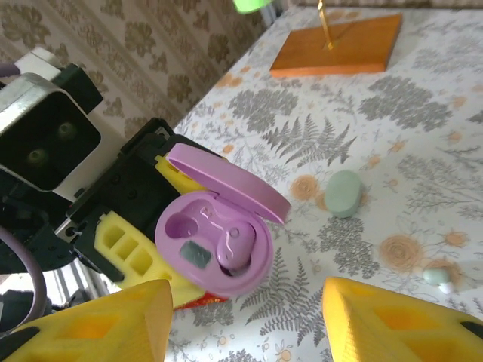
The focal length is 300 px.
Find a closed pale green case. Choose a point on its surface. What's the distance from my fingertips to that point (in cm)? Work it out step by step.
Where the fingertips would meet: pixel (247, 292), depth: about 9.3 cm
Closed pale green case: pixel (344, 194), depth: about 35.7 cm
Forward = object depth - fingertip depth = 35.7 - 9.3 = 26.4 cm
Right of the fingertips: about 12.1 cm
Down from the fingertips: about -1.9 cm
Total distance = sqrt(forward^2 + right^2 + down^2) = sqrt(26.4^2 + 12.1^2 + (-1.9)^2) = 29.1 cm
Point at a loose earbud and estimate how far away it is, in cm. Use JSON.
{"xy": [438, 278], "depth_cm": 27.9}
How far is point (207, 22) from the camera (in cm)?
68.5
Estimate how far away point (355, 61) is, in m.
0.482
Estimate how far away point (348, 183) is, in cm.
36.2
